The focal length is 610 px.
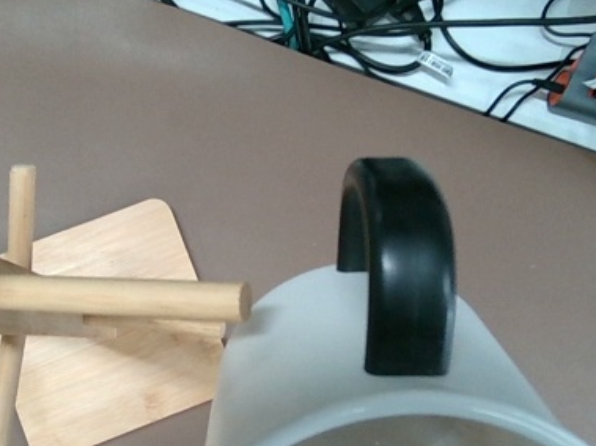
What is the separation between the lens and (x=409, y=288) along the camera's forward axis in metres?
0.114

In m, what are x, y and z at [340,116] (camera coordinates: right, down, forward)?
(0.033, -0.086, 0.515)

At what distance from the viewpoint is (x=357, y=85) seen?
522 mm

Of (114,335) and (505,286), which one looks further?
(505,286)

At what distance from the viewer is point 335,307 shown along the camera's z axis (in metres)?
0.157

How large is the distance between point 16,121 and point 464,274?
14.99 inches

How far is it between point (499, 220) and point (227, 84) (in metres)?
0.249

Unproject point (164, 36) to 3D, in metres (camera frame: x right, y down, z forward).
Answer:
(-0.111, -0.153, 0.507)

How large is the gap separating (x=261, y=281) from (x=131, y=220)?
113 mm

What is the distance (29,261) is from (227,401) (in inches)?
5.30

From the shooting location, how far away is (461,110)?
1.742ft

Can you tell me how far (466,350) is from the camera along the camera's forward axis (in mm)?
136

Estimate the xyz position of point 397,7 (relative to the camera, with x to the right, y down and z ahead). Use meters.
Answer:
(0.081, -0.179, 0.536)

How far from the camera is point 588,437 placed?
49.3cm

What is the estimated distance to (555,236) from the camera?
0.522 meters

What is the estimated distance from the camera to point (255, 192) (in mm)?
492

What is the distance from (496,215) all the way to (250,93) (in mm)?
224

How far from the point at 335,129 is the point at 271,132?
5.3 cm

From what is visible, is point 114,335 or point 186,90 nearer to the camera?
point 114,335

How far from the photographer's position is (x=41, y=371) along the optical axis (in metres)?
0.432

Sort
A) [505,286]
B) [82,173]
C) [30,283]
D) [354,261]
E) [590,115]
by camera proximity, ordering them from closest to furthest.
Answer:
[30,283] < [354,261] < [82,173] < [505,286] < [590,115]

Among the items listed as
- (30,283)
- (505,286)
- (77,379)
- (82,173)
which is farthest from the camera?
(505,286)

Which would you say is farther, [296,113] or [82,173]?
[296,113]
